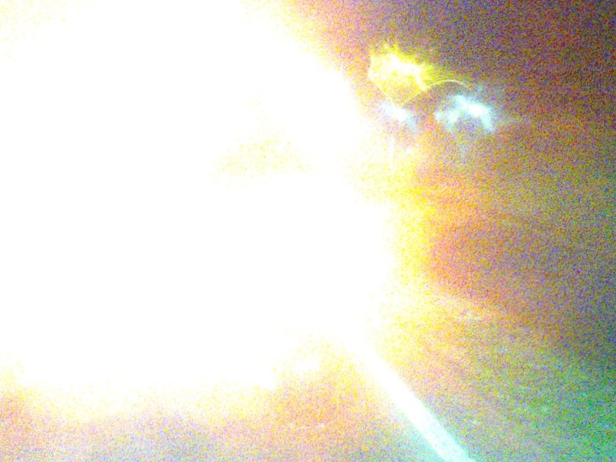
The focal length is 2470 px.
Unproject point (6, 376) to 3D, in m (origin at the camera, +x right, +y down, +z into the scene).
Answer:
(-1.36, 0.65, 11.14)

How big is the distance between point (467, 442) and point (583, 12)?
4246 centimetres

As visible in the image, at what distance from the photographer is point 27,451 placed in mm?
11310

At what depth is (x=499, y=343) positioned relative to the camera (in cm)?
1586

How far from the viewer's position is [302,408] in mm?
11222

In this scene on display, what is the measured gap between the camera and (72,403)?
1116 centimetres

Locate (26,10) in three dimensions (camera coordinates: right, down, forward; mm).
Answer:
(-1262, -982, 11017)

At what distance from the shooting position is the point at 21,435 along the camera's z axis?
11.1m

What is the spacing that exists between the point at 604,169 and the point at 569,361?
100 feet

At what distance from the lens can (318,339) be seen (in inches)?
438

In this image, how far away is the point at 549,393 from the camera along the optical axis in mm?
13061

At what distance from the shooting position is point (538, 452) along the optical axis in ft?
36.8

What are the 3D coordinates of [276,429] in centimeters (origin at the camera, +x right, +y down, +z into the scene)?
(-14, 89, 1114)

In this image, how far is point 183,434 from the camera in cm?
1112
